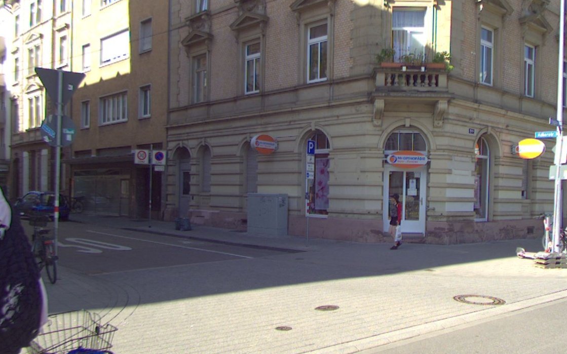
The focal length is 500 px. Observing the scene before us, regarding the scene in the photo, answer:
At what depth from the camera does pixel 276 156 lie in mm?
19124

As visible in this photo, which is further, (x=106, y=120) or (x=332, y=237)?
(x=106, y=120)

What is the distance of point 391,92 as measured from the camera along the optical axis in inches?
596

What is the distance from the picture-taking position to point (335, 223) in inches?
662

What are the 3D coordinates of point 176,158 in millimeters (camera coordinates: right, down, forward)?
(-5047, -832, 24300)

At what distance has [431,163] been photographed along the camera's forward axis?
16.0 metres

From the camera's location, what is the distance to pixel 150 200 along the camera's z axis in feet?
71.0

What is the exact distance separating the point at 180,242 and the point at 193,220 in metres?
6.17

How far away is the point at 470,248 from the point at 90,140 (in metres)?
23.5

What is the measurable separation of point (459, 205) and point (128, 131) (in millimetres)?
17930

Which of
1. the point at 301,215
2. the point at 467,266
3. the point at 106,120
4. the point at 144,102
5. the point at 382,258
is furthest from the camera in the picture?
the point at 106,120

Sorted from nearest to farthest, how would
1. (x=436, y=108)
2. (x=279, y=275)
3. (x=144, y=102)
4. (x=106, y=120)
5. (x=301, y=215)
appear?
1. (x=279, y=275)
2. (x=436, y=108)
3. (x=301, y=215)
4. (x=144, y=102)
5. (x=106, y=120)

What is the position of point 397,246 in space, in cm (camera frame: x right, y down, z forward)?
(329, 194, 1432)

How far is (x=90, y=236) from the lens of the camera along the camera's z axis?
688 inches

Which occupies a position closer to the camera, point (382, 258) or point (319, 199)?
point (382, 258)

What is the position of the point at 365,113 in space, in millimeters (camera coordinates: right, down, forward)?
(2646, -1979, 16157)

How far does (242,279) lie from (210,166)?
13.9 m

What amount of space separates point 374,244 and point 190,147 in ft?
36.7

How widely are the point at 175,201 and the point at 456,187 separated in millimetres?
13518

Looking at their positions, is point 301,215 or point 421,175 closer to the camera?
point 421,175

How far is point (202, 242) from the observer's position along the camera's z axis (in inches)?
668

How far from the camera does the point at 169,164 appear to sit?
24.4m

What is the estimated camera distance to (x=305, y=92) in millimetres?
18139
